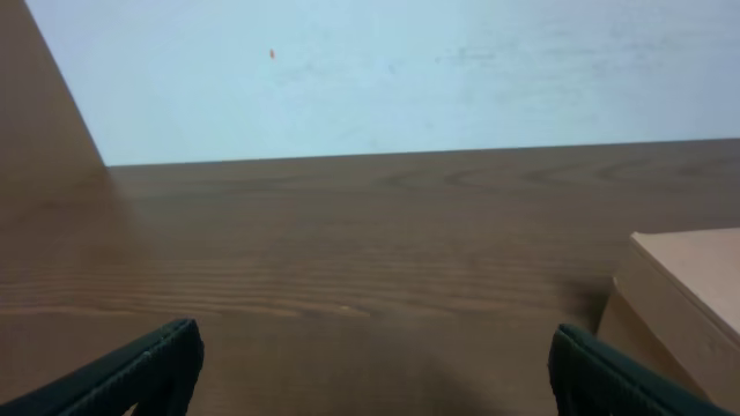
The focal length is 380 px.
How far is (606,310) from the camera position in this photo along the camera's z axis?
261 millimetres

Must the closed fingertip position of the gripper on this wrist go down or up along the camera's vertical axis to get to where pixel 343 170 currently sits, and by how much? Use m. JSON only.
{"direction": "up", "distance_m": 0.092}

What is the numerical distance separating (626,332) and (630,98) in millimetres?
420

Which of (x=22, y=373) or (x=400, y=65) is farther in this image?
(x=400, y=65)

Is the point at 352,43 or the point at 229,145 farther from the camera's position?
the point at 229,145

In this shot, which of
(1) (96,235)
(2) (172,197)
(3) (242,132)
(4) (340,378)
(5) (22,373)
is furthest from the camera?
(3) (242,132)

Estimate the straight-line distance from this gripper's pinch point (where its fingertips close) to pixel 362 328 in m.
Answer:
0.223

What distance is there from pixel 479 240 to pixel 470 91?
248 millimetres

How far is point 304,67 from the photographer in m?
0.543

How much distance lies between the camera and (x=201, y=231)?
455mm

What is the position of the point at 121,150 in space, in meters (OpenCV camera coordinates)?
(-0.435, -0.101, 0.644)

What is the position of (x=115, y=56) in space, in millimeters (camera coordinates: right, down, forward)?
(-389, -230, 559)

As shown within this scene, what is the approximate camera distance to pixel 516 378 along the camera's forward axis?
0.260 m

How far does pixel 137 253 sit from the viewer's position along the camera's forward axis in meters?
0.427

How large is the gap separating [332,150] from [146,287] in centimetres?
33.1

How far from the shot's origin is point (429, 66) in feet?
1.725

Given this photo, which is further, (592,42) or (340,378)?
(592,42)

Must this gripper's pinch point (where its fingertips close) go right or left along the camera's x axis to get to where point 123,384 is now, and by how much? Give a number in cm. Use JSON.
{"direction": "left", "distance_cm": 4.5}

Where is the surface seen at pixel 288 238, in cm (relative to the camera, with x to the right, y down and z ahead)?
(-9.7, 3.4, 42.8)

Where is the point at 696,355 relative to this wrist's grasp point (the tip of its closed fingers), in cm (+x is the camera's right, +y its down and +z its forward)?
(15.7, 3.7, 8.4)

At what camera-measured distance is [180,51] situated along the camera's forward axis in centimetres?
54.7

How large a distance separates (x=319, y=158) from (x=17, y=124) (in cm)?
43.2

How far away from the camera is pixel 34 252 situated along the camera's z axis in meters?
0.448

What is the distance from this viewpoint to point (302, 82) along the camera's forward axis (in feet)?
1.819

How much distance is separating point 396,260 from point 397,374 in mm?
129

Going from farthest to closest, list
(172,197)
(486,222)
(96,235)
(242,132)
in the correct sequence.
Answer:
(242,132) > (172,197) > (96,235) > (486,222)

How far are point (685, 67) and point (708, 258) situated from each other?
0.437m
